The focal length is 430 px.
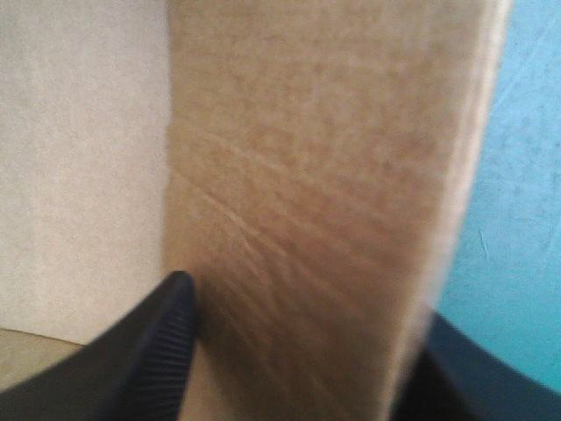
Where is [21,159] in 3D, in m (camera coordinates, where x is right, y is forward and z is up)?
(-0.111, 0.189, 0.013)

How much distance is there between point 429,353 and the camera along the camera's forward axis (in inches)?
3.19

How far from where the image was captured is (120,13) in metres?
0.167

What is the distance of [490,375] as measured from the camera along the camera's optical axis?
73 millimetres

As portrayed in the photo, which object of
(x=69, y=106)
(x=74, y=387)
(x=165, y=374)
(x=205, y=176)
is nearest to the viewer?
(x=74, y=387)

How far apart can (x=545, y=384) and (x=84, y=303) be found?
199mm

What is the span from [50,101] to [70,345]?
113 millimetres

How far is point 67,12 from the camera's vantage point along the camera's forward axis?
171 mm

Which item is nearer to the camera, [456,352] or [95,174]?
[456,352]

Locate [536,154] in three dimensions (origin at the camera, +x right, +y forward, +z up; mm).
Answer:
(90, 153, 12)

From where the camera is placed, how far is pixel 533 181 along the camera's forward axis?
15.5cm

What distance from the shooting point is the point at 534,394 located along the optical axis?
67 mm

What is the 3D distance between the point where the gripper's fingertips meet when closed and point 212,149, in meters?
0.059

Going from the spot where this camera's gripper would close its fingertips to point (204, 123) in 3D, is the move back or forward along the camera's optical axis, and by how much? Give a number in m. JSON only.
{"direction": "forward", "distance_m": 0.031}

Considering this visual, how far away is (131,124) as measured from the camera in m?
0.177

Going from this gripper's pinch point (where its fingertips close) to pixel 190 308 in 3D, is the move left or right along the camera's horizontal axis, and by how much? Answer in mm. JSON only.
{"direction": "left", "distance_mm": 24}

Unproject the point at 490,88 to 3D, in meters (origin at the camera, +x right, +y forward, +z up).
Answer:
(0.072, 0.150, 0.035)

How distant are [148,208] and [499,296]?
14.5cm

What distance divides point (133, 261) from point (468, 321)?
0.141m

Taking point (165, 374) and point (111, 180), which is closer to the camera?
point (165, 374)

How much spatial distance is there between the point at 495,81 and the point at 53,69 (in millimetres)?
168

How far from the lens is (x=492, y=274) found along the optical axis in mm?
166

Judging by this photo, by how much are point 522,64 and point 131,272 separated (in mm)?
173

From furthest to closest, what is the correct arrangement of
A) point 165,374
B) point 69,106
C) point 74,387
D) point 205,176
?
point 69,106
point 205,176
point 165,374
point 74,387

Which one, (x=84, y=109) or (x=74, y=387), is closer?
(x=74, y=387)

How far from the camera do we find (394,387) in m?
0.101

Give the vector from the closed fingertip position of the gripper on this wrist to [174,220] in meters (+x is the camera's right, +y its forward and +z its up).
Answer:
(-0.044, 0.055, 0.020)
